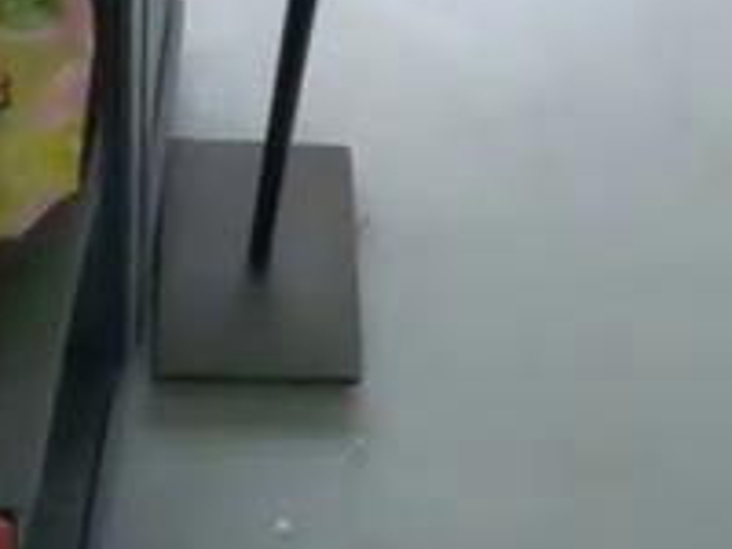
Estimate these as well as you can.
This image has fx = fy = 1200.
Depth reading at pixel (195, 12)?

Somewhere near 1.48 metres.

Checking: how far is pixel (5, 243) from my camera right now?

The camera is 0.73 metres from pixel (5, 243).

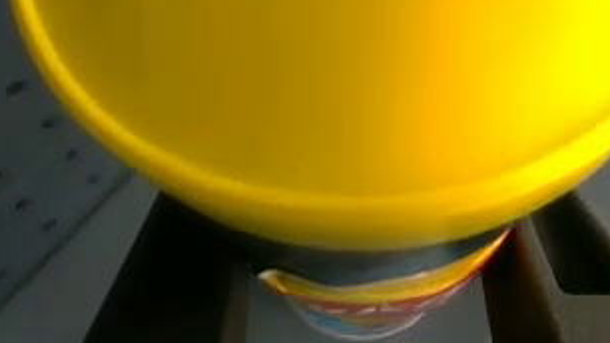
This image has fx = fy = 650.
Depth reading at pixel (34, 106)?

Somewhere near 0.24 metres.

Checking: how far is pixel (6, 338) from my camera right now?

The camera is 0.27 metres from pixel (6, 338).

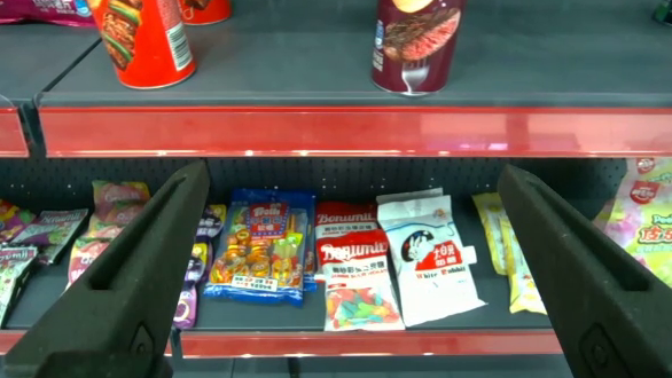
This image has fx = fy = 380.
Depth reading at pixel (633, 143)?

Somewhere near 0.32 metres.

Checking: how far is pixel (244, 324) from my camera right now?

The camera is 0.59 metres from pixel (244, 324).

